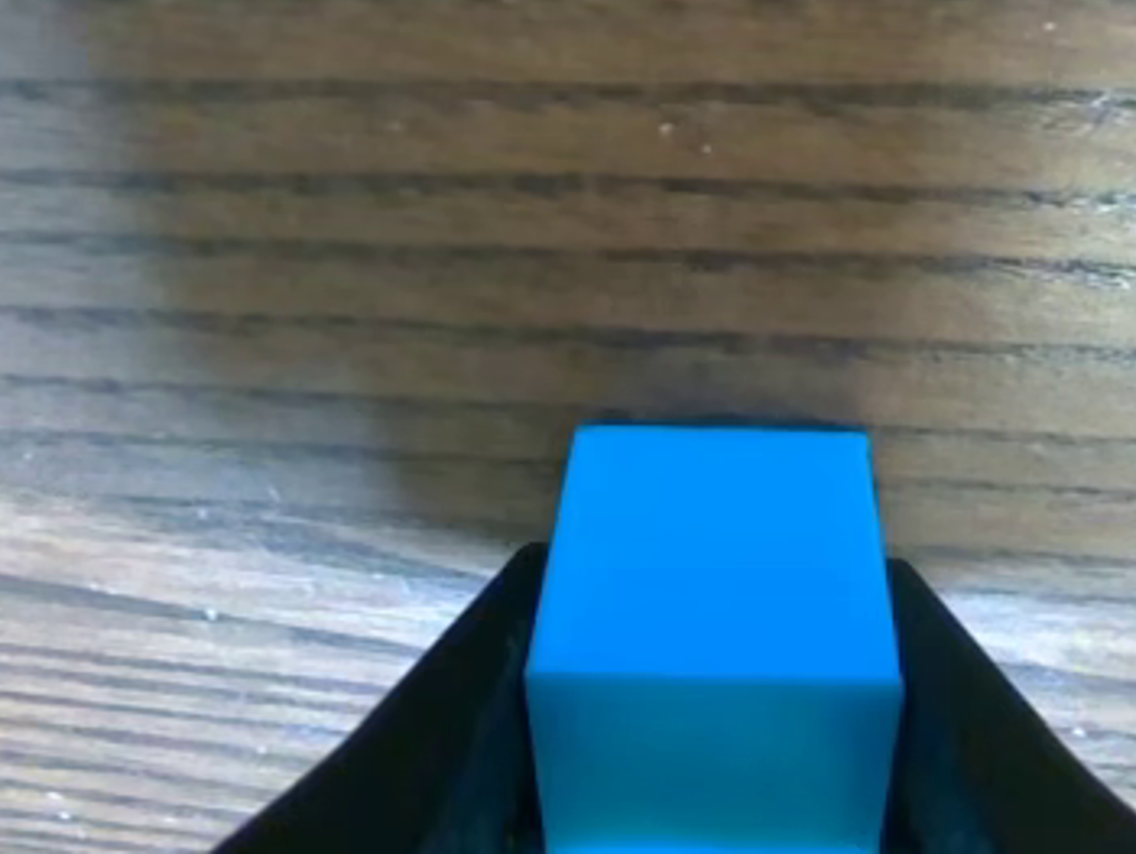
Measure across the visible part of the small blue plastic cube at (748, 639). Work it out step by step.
Physical size ≈ 2.5 cm
Endpoints: (533, 639), (894, 639)
Size in pixels = 894 - 533 = 361 px
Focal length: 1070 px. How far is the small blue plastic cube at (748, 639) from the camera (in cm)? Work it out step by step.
Depth = focal length * physical size / size in pixels = 1070 * 2.5 / 361 = 7.4 cm
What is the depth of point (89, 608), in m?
0.111
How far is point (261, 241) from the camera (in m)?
0.087
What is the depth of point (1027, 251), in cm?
8.5
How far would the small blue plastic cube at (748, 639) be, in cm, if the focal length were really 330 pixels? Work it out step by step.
Depth = focal length * physical size / size in pixels = 330 * 2.5 / 361 = 2.3 cm
